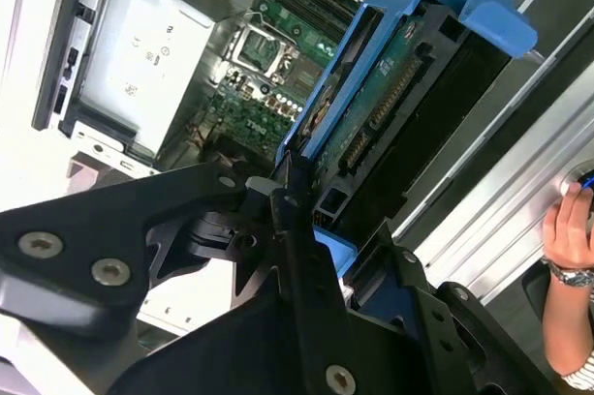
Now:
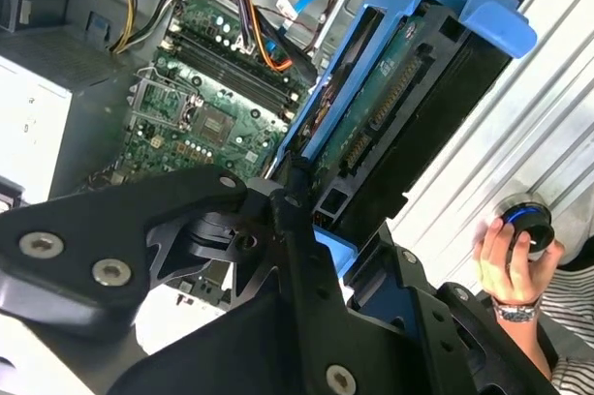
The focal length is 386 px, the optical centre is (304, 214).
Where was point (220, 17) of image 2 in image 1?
out of view
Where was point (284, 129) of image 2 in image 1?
hidden
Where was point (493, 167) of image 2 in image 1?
[573, 131]
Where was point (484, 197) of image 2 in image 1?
[560, 162]
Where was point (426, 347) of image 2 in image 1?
on the gripper
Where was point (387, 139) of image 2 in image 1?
moved
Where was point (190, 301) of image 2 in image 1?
hidden
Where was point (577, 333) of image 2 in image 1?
out of view
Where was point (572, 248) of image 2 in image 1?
out of view
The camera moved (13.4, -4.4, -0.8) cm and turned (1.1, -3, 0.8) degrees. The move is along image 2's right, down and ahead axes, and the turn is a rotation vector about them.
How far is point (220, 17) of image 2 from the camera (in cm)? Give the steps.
Same point in image 1: out of view, so can't triangulate
Depth ≈ 39.6 cm
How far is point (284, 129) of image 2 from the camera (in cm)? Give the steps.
Same point in image 1: hidden, so can't triangulate
Depth ≈ 45.9 cm
